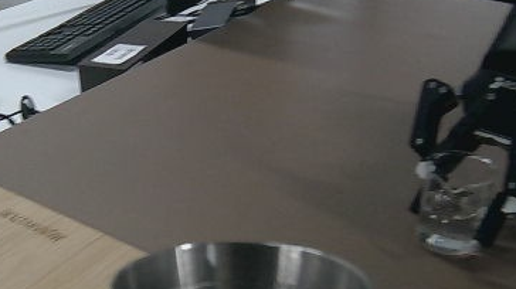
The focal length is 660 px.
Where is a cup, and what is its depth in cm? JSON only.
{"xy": [444, 174], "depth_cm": 46.8}
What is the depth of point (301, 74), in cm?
79.1
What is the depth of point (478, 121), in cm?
47.1
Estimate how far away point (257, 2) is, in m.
1.309
